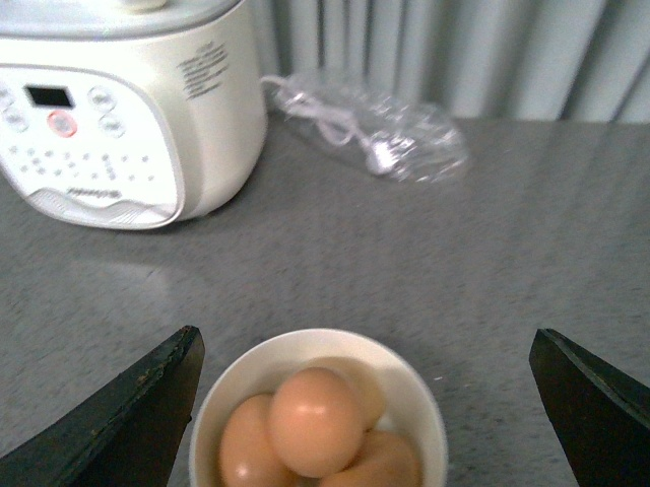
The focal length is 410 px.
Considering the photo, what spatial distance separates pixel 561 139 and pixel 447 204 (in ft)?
0.75

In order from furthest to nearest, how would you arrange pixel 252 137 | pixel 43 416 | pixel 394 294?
pixel 252 137 > pixel 394 294 > pixel 43 416

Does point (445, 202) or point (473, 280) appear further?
point (445, 202)

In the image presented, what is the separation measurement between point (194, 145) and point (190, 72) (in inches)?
2.04

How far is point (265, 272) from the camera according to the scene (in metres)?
0.34

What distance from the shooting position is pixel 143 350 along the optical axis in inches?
11.00

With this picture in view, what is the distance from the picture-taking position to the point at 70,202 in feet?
1.08

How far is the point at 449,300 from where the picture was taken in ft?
1.03

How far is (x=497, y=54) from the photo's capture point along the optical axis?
1.653 ft

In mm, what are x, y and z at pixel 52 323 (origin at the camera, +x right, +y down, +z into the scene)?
(-202, 55, 296)

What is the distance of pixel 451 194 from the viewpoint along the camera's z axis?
0.42m

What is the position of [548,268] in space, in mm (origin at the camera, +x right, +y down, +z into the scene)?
(189, 17, 341)

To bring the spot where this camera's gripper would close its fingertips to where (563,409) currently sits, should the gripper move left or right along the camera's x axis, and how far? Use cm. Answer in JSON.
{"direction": "right", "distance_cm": 4.4}

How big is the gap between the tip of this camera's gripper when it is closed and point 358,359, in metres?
0.13

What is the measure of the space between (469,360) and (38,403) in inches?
11.03

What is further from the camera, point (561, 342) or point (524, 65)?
point (524, 65)

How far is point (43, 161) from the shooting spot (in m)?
0.31

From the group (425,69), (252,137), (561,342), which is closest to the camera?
(561,342)

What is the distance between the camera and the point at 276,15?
0.49 metres

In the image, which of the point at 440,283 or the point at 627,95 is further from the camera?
the point at 627,95

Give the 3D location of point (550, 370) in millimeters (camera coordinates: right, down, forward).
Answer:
(52, 28, 93)

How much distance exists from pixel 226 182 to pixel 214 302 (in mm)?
109

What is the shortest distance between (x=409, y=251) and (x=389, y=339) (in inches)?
3.82

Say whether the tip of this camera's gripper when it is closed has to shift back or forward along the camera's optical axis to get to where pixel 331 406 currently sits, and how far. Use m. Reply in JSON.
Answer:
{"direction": "forward", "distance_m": 0.063}

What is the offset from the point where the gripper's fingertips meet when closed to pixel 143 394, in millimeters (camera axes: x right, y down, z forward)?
(-41, 4, -27)

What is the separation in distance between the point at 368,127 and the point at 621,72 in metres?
0.34

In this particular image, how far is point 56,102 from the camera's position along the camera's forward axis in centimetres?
27.0
